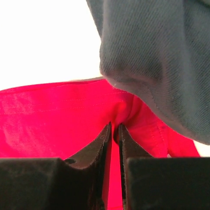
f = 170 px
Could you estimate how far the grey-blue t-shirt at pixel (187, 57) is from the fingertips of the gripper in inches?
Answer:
4.0 inches
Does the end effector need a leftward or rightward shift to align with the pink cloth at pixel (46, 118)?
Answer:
Left
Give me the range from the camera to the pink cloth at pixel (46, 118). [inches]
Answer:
7.2 inches
